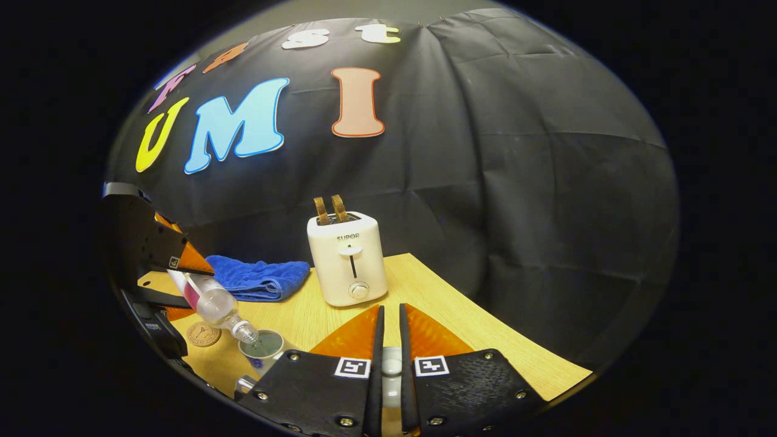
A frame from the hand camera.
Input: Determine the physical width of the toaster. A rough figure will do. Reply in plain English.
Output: The toaster has a width of 120 millimeters.
